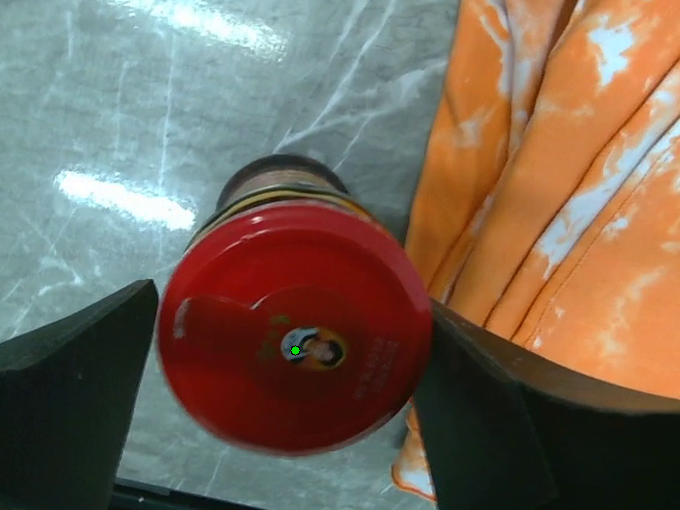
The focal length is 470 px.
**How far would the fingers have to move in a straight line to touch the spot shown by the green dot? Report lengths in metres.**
0.043

